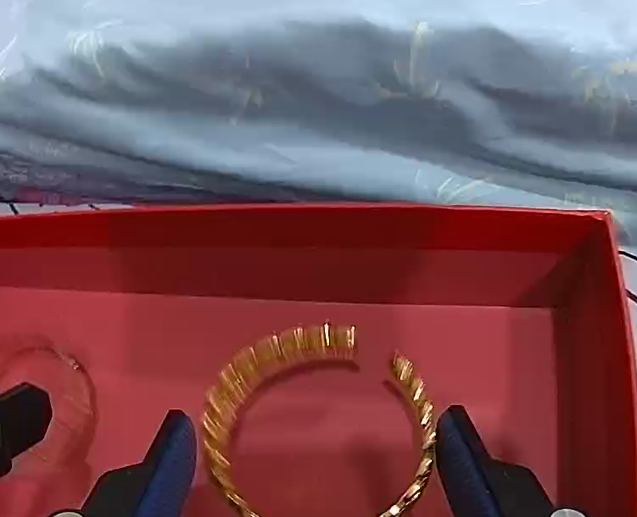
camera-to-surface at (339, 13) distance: 22.2 cm
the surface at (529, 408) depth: 14.0 cm
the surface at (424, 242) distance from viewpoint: 14.2 cm
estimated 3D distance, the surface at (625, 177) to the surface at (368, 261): 15.6 cm
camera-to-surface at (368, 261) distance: 15.2 cm
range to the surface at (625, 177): 22.1 cm
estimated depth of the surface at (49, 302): 19.8 cm
